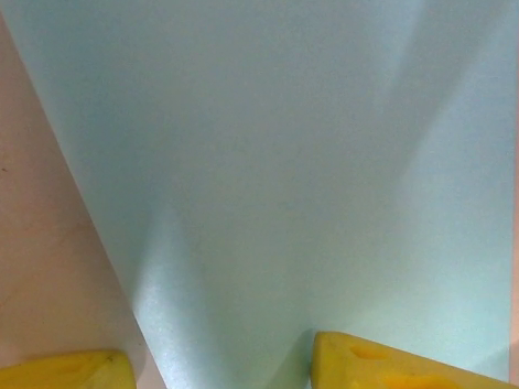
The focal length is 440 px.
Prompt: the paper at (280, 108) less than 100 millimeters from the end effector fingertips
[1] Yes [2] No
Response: 1

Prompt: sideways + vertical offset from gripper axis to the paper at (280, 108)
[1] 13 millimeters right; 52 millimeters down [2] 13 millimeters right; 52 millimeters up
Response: 2

